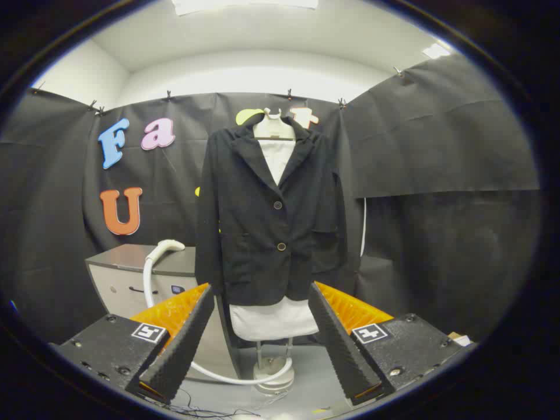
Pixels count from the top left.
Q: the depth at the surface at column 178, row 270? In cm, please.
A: 47.0 centimetres.
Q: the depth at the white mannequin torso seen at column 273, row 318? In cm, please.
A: 48.4 centimetres.
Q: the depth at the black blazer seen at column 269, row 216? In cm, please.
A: 51.3 centimetres.
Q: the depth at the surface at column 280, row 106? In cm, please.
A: 105.2 centimetres.
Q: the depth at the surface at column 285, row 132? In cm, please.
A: 57.4 centimetres.
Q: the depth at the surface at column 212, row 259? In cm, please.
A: 46.2 centimetres.
